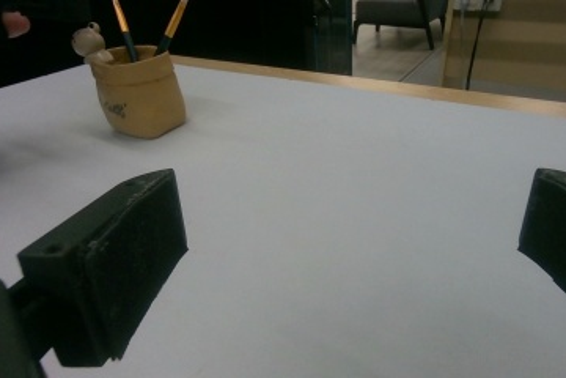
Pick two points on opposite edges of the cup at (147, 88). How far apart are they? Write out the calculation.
True size ~ 7.8 cm
Edge pixels: (101, 103), (176, 79)
Size in pixels = sqrt((176 - 101)**2 + (103 - 79)**2) = 79 px
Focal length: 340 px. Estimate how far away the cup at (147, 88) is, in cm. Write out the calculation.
Depth = focal length * true size / size in pixels = 340 * 7.8 / 79 = 33.6 cm
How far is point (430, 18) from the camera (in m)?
3.10
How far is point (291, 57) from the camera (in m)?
1.55
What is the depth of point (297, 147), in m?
0.33
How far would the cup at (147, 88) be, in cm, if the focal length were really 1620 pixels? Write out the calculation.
Depth = focal length * true size / size in pixels = 1620 * 7.8 / 79 = 159.9 cm
